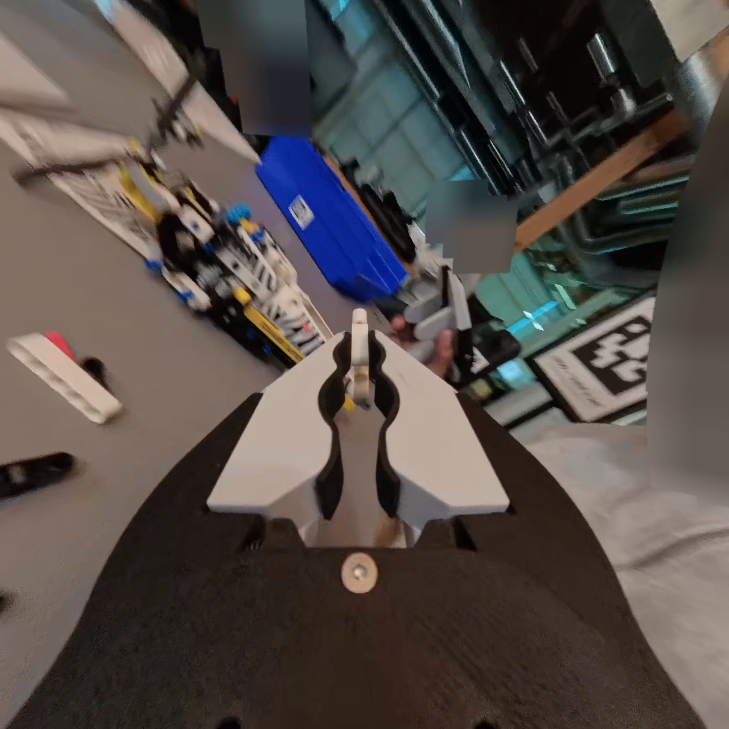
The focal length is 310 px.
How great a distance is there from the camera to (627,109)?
86.29 inches

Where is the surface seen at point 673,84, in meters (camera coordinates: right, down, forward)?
(1.912, -1.731, 1.893)

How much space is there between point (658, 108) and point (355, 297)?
134.95 inches

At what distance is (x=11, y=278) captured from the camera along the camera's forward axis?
12.4cm

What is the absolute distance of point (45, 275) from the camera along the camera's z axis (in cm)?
13.6

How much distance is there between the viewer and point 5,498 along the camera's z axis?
3.44 inches

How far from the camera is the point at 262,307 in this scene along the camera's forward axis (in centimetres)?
19.9

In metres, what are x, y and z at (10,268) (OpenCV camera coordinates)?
(-0.146, -0.040, 0.126)

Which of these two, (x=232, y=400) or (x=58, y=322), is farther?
(x=232, y=400)

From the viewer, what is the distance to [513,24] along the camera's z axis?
3327 millimetres

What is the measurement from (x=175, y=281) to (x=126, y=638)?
19.1 cm

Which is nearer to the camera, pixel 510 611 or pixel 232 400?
pixel 510 611

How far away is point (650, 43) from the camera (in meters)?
1.80

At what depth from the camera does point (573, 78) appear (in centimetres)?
310.5

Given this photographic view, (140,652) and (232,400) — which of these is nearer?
(140,652)

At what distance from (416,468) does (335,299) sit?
430 mm

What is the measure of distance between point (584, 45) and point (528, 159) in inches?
66.27

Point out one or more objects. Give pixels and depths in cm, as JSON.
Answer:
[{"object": "lego model", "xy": [221, 252], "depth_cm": 18.7}, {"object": "blue bin", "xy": [335, 221], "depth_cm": 48.4}]
